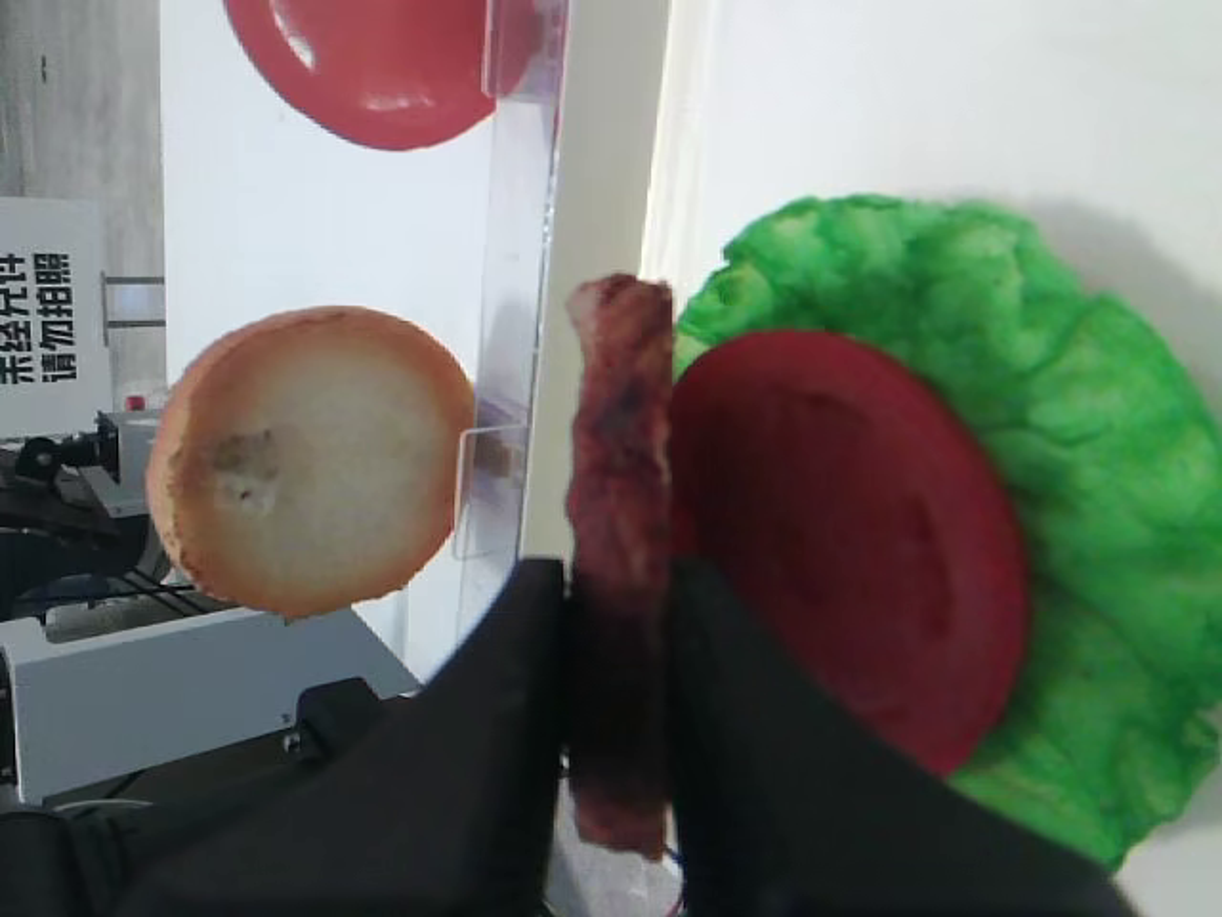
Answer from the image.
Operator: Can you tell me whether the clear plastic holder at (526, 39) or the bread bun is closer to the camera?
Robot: the clear plastic holder
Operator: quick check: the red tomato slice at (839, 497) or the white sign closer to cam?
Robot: the red tomato slice
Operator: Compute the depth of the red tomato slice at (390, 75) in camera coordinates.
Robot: 23.4 cm
